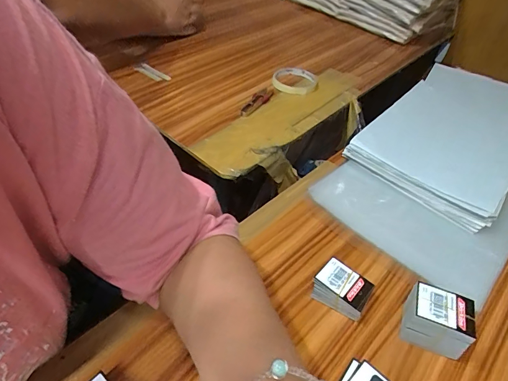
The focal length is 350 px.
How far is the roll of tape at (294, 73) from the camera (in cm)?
67.5
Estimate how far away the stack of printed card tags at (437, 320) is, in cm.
33.2
